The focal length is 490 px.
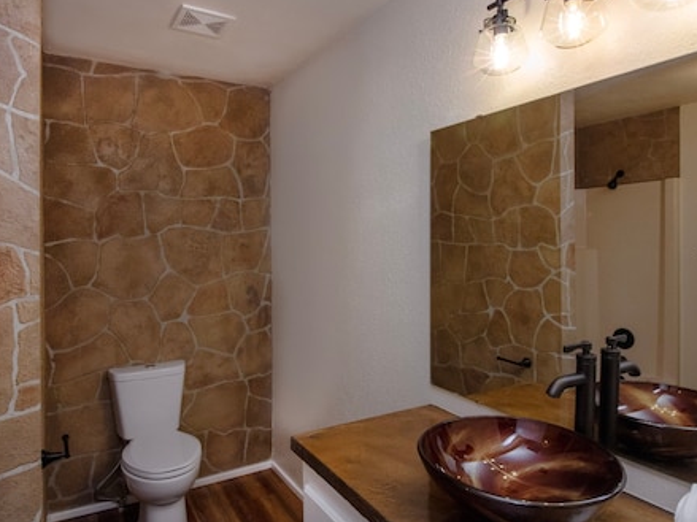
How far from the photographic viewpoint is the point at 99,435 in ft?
9.29

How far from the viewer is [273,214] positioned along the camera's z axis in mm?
3271

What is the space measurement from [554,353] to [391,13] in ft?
5.03

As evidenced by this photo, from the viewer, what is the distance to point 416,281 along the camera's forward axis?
1970 millimetres

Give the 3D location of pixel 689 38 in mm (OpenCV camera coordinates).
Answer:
(769, -501, 1090)

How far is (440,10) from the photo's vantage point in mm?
1795

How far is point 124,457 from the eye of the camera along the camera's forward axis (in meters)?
2.45

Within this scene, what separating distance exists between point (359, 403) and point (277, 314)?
111cm

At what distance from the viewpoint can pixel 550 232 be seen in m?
1.43

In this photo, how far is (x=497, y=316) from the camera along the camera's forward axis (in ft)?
5.30

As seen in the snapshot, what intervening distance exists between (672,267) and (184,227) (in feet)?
8.54

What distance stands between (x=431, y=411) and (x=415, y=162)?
3.16 feet

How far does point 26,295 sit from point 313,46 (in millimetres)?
1845

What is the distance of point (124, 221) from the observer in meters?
2.86

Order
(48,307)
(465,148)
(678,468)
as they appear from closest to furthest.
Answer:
(678,468), (465,148), (48,307)

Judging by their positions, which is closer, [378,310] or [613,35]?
[613,35]

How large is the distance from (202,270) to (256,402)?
97cm

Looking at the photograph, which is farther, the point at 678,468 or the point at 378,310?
the point at 378,310

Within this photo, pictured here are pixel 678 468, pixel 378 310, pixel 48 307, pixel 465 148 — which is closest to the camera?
pixel 678 468

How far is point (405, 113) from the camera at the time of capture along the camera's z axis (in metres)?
2.00

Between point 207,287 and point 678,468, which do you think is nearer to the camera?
point 678,468

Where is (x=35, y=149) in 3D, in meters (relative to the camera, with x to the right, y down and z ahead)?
(-0.96, -0.34, 1.49)

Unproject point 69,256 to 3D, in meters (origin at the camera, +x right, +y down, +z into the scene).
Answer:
(-1.57, -0.03, 2.72)
